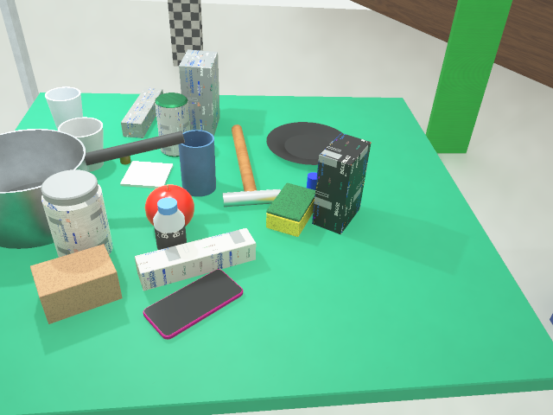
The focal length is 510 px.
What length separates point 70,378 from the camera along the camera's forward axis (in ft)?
2.23

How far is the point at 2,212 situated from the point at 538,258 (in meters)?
2.19

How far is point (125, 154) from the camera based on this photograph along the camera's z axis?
903 millimetres

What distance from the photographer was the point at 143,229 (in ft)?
3.02

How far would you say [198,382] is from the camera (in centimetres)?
67.8

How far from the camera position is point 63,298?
0.73 m

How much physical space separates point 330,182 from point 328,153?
2.03 inches

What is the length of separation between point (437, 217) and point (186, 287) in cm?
49.8

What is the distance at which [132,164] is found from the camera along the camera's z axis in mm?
1075

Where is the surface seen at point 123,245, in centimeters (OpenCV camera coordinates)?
(-25.8, 6.5, 88.5)

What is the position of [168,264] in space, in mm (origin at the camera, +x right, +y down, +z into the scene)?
(-164, 88, 797)

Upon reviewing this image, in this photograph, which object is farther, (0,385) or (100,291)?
(100,291)

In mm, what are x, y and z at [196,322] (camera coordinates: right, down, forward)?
(-116, 168, 754)

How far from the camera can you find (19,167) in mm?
984

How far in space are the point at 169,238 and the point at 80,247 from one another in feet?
0.44

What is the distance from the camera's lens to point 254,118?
1275 mm

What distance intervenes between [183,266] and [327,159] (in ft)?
0.95

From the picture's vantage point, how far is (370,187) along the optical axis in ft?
3.46

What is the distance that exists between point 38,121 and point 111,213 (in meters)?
0.41
